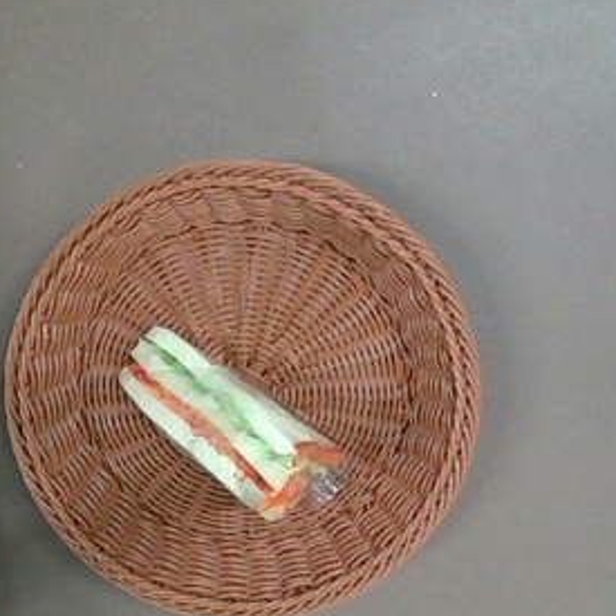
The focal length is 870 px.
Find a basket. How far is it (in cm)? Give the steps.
Location: (287, 272)
Endpoints: (7, 390), (478, 390)
Span in the image = 478 - 7 = 471 px
True span ≈ 28.9 cm
Distance from the camera = focal length · true span / span in the image = 870 · 28.9 / 471 = 53.4 cm
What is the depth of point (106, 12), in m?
0.535
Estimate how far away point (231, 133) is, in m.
0.551
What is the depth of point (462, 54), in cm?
53.8
